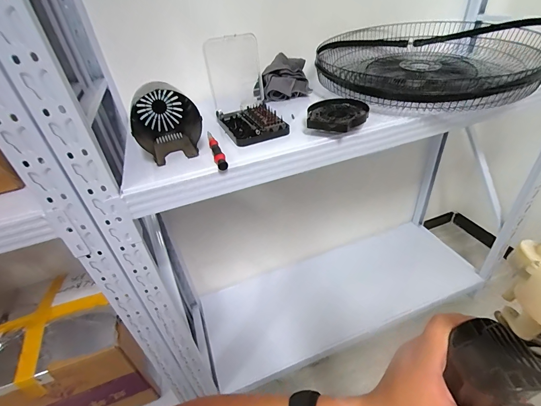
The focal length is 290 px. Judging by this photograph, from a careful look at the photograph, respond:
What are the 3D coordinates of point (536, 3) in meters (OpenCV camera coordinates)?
(0.843, -0.632, 0.920)

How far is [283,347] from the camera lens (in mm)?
1079

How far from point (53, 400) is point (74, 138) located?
2.535ft

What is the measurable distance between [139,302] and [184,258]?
55.0 centimetres

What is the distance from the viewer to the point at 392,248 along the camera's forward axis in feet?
4.388

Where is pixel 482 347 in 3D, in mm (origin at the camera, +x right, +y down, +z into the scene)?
(171, 116, 234)

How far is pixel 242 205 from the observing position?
1.181 m

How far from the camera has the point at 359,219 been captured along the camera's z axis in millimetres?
1429

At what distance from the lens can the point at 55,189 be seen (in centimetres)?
42.5

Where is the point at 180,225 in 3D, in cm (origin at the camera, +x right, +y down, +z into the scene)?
(-33.0, 8.3, 106.4)

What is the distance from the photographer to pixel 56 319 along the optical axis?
2.665ft

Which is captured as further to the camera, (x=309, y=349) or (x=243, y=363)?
(x=309, y=349)

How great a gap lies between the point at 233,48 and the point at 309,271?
935mm

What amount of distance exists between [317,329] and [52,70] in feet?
3.697

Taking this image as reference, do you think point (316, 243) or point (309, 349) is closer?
point (309, 349)

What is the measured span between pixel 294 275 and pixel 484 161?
2.772 feet

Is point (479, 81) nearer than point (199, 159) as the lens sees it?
No

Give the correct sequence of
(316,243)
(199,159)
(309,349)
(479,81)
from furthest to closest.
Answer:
(316,243) → (309,349) → (479,81) → (199,159)

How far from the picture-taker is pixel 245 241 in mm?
1253

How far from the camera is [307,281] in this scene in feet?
4.027

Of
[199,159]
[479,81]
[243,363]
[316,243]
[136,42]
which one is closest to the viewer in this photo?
[199,159]

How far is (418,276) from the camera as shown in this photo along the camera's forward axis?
4.091 feet

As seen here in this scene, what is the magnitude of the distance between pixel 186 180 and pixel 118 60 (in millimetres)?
526
